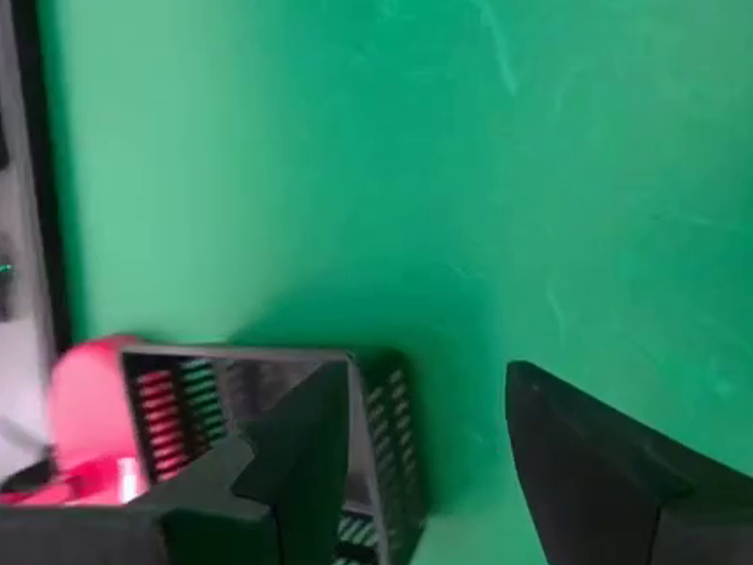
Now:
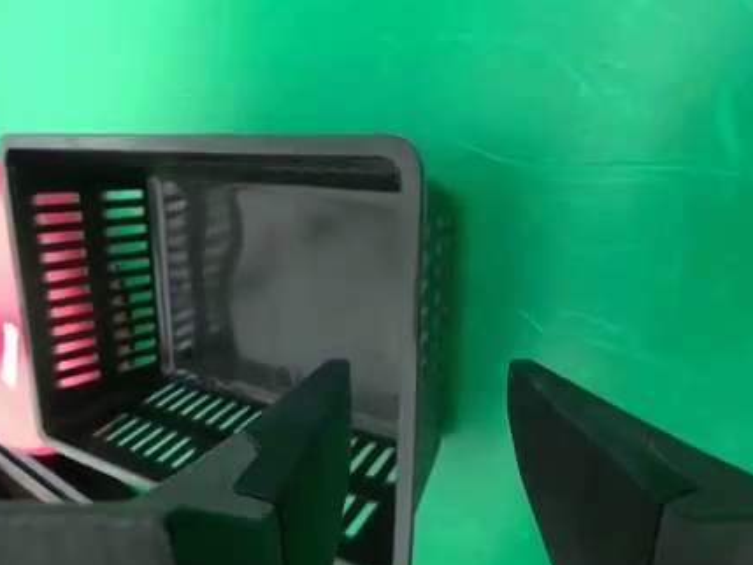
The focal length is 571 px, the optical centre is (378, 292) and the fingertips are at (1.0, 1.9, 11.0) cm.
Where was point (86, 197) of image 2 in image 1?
[173, 370]
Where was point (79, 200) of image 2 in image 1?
[169, 375]
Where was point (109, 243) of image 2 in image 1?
[191, 397]
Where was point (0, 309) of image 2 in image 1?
[119, 448]
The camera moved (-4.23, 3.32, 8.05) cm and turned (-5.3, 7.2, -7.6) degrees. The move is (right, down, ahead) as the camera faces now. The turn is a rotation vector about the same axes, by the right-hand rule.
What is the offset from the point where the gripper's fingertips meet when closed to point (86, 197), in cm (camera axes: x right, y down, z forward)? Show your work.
Same point in image 1: (173, 370)
Lens distortion: small
Without the rotation = (173, 370) rotated by (5.3, -7.2, 7.6) degrees = (84, 286)
Shift in y = 286 − 197 = 89 px
Pixels from centre = 286 − 292 = -6 px
Depth = (focal length × move down − pixels from centre × move ahead) ÷ shift = (571 × 3.32 − (-6) × 8.05) ÷ 89 = (1895.72 − (-48.3)) ÷ 89 = 1944.02 ÷ 89 = 21.8 cm
Right of the camera = (x − centre x) × depth ÷ focal length = (86 − 378) × 21.8 ÷ 571 = -11.1 cm
Down from the camera = (y − centre y) × depth ÷ focal length = (197 − 292) × 21.8 ÷ 571 = -3.6 cm
From the fingertips = (right, down, depth) − fingertips = (-11.1, -3.6, 21.8) − (1.0, 1.9, 11.0) = (-12.1, -5.5, 10.8) cm
Would the fingertips close on that exact spot? no
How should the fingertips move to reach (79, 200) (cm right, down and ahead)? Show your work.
Same point in image 1: (169, 375)
Lens distortion: small
Without the rotation = (169, 375) rotated by (5.3, -7.2, 7.6) degrees = (79, 290)
Shift in y = 290 − 200 = 90 px
Pixels from centre = 290 − 292 = -2 px
Depth = (focal length × move down − pixels from centre × move ahead) ÷ shift = (571 × 3.32 − (-2) × 8.05) ÷ 90 = (1895.72 − (-16.1)) ÷ 90 = 1911.82 ÷ 90 = 21.2 cm
Right of the camera = (x − centre x) × depth ÷ focal length = (79 − 378) × 21.2 ÷ 571 = -11.1 cm
Down from the camera = (y − centre y) × depth ÷ focal length = (200 − 292) × 21.2 ÷ 571 = -3.4 cm
From the fingertips = (right, down, depth) − fingertips = (-11.1, -3.4, 21.2) − (1.0, 1.9, 11.0) = (-12.1, -5.3, 10.2) cm
Would the fingertips close on that exact spot? no
